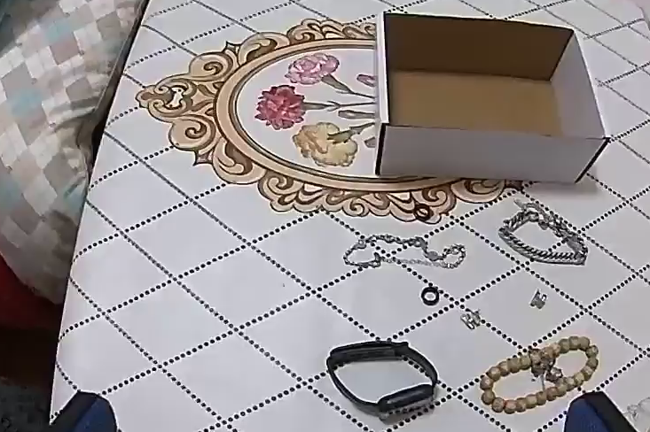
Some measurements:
Question: Horizontally speaking, does the cardboard box seen at (473,96) need to move left or right to be in the middle of the image?
Answer: left

Question: Please say whether the cardboard box seen at (473,96) appears left or right of the black wristband in the photo.
Answer: right

Question: Using the black wristband as the origin, is the cardboard box seen at (473,96) up or down along the image's vertical axis?
Answer: up

Question: The black wristband narrower than 3cm?
Answer: no

